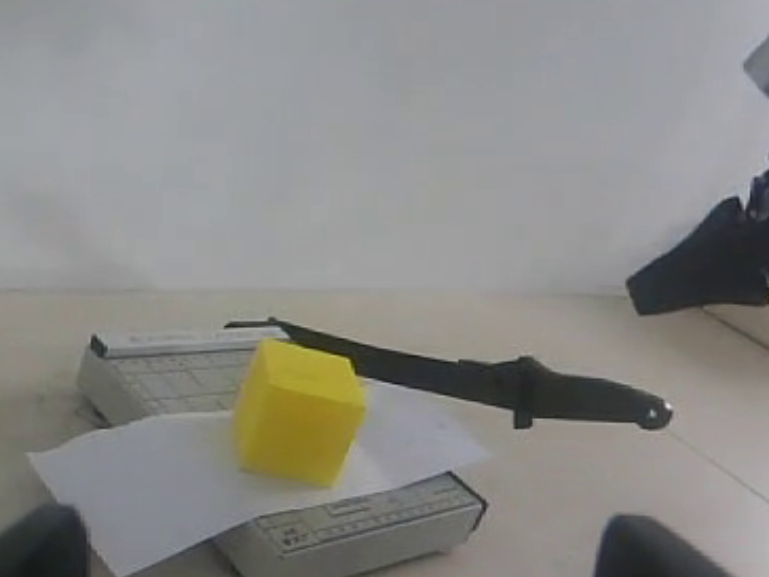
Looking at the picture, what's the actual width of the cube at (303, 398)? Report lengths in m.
0.08m

